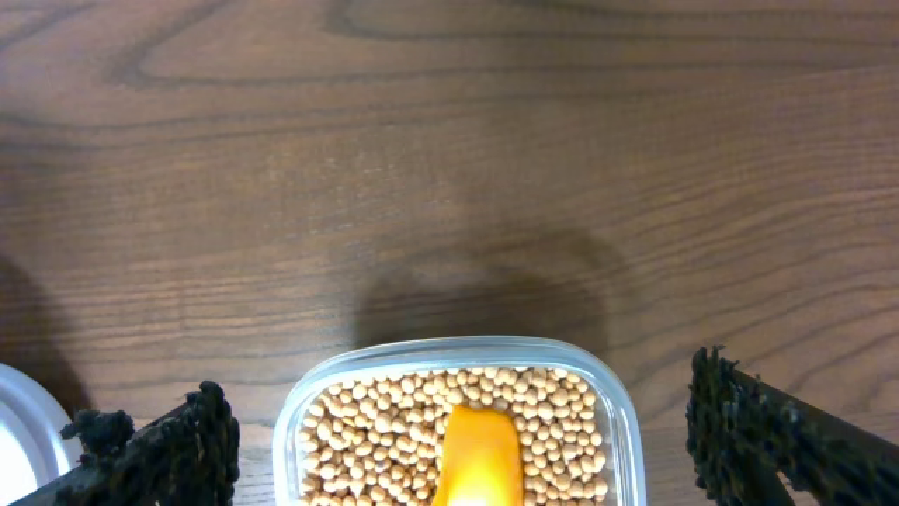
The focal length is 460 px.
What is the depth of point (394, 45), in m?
0.264
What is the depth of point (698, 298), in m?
0.259
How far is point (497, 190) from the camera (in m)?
0.264
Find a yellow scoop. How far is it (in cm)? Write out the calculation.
Pixel: (482, 463)
Endpoints: (443, 456), (519, 456)
Size in pixels = 519 - 443 = 76 px
Physical size: about 3.3 cm
Depth = focal length * physical size / size in pixels = 460 * 3.3 / 76 = 20.0 cm
